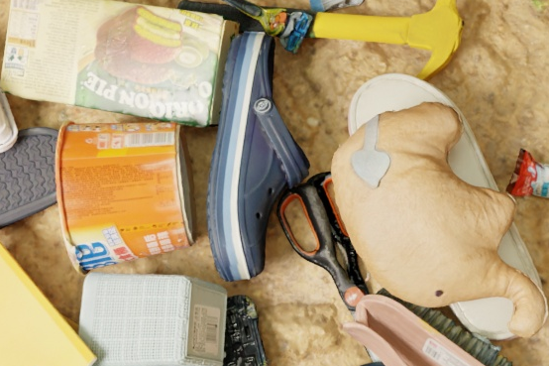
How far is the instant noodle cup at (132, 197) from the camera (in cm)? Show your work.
Opposite edges: (123, 122), (123, 261)
Real span parallel to the image plane ≈ 13.4 cm
Span in the image = 261 − 122 = 139 px
Focal length ≈ 910 px
Distance from the camera = focal length × real span ÷ span in the image = 910 × 13.4 ÷ 139 = 87.7 cm
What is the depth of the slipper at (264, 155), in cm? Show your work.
Opposite edges: (266, 33), (231, 281)
Real span parallel to the image plane ≈ 24.3 cm
Span in the image = √((266 − 231)² + (281 − 33)²) = 250 px
Distance from the camera = focal length × real span ÷ span in the image = 910 × 24.3 ÷ 250 = 88.5 cm
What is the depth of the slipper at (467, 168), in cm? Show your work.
Opposite edges: (366, 82), (513, 337)
Real span parallel to the image plane ≈ 27.6 cm
Span in the image = √((513 − 366)² + (337 − 82)²) = 294 px
Distance from the camera = focal length × real span ÷ span in the image = 910 × 27.6 ÷ 294 = 85.4 cm
